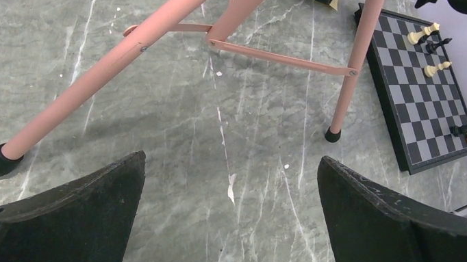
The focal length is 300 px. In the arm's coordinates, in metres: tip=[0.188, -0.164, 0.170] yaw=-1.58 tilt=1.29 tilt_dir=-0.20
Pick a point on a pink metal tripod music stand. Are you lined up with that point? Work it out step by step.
Pink metal tripod music stand: pixel (1, 161)
Where the gripper would land if lowered straight down: (141, 191)
Gap right in the picture ≈ -0.107 m
Gap up in the picture ≈ 0.011 m
Picture right, in the arm's axes = (cos(yaw), sin(yaw)) = (cos(-1.58), sin(-1.58)) = (-0.009, -1.000)
Picture up, in the arm's axes = (-sin(yaw), cos(yaw)) = (1.000, -0.009)
Move = gap right * picture right + gap up * picture up = -0.107 * (-0.009, -1.000) + 0.011 * (1.000, -0.009) = (0.012, 0.107) m
Goal = tip + move = (0.188, -0.164) + (0.012, 0.107) = (0.200, -0.057) m
Distance to move = sqrt(0.012^2 + 0.107^2) = 0.108 m
Lined up (within 0.02 m)? 0.108 >= 0.02, so no
